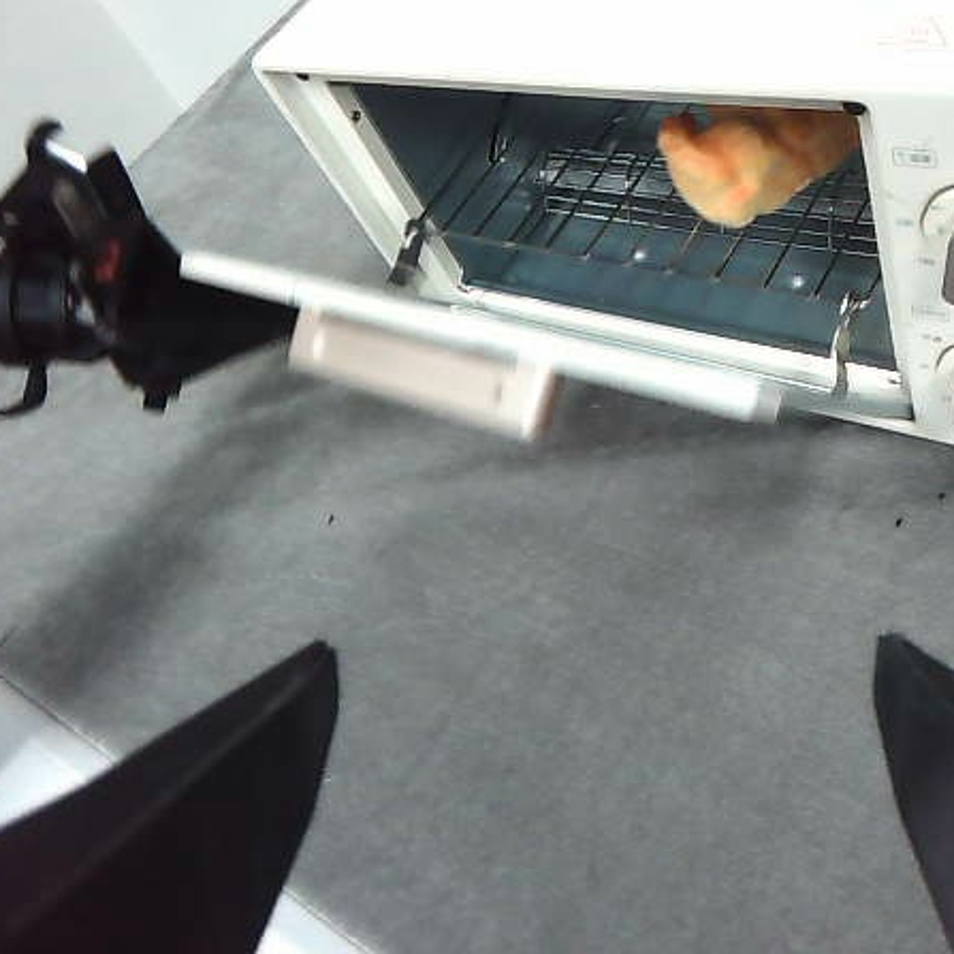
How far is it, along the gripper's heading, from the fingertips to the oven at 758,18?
24.8 centimeters

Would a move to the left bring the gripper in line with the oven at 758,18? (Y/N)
N

